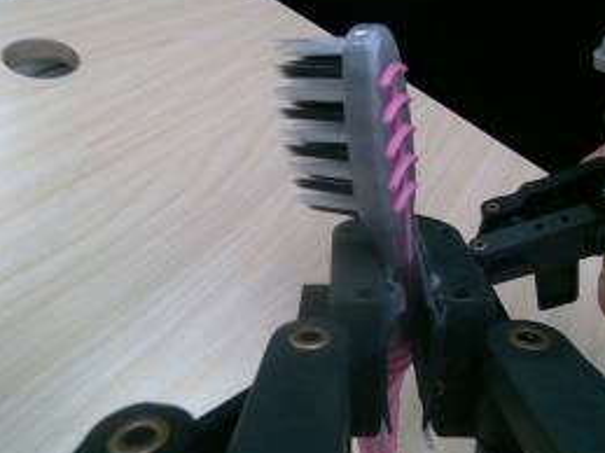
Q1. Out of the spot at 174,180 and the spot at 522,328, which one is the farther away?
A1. The spot at 174,180

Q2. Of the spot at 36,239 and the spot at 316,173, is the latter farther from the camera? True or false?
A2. False

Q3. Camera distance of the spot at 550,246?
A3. Approximately 0.191m

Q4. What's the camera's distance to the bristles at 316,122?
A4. Approximately 0.090m

